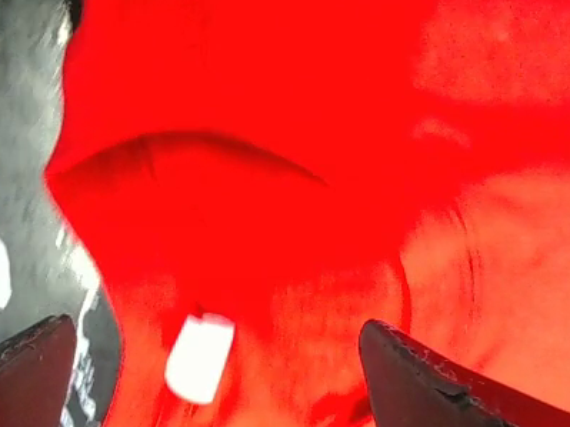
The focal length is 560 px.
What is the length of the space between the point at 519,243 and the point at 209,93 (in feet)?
0.333

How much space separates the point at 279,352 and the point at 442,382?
8.2 cm

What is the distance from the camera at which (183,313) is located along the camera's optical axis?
0.166 meters

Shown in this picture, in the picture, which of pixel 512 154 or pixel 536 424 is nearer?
pixel 536 424

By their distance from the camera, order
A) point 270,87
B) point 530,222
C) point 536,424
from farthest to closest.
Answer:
point 530,222, point 270,87, point 536,424

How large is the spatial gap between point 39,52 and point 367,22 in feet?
0.264

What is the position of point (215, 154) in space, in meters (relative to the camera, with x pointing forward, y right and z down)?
(0.148, -0.019, -0.015)

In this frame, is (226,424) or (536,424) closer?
(536,424)

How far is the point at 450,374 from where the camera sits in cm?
10.4

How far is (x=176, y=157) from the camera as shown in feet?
0.482

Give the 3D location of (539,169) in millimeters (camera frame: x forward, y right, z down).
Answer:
(160, 68, -12)

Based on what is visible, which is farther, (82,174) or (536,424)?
(82,174)

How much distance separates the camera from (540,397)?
20.0 cm

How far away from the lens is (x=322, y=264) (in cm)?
16.6

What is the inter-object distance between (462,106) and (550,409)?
3.31 inches

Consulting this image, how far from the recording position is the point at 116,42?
13.4cm

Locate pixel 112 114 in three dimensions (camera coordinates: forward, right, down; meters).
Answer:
(0.138, -0.043, -0.025)

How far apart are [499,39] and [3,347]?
13.5 centimetres

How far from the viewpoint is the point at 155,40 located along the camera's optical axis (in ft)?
0.444

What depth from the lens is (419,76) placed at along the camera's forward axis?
0.479 ft

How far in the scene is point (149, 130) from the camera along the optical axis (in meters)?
0.140

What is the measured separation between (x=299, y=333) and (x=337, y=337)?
13mm

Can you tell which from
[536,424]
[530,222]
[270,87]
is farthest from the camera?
[530,222]
